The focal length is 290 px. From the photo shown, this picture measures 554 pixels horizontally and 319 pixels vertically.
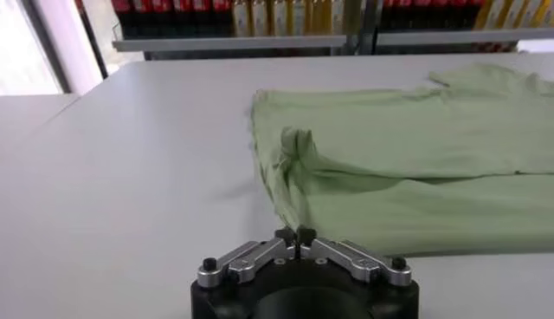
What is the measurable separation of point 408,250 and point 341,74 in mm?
396

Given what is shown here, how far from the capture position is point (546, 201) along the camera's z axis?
26.5 cm

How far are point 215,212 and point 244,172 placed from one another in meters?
0.06

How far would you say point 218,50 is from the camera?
127.9cm

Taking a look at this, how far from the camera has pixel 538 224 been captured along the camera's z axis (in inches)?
9.50

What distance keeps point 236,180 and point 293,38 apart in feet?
3.06

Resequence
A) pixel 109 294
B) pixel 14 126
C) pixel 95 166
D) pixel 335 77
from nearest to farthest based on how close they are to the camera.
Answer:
pixel 109 294 < pixel 95 166 < pixel 14 126 < pixel 335 77

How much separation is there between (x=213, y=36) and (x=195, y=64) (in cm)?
54.7

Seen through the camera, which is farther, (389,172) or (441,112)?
(441,112)

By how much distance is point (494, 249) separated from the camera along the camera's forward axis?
0.23 meters

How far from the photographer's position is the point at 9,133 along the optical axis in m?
0.39

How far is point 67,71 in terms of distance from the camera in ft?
5.66

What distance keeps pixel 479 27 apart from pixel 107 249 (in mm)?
1454

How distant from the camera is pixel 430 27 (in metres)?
1.13

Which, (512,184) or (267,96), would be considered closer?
(512,184)

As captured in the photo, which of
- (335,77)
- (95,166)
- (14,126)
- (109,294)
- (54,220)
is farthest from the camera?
(335,77)

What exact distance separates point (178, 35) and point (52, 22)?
1.05 metres

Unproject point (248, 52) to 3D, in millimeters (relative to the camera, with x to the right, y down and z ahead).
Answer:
(-131, -502, 1287)

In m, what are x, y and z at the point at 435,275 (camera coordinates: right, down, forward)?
(0.119, 0.083, 0.212)

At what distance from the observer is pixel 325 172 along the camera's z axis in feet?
0.95

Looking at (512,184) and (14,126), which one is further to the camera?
(14,126)

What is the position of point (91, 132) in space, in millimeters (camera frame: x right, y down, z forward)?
(-255, -44, 388)

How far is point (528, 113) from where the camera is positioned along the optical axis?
0.41 meters
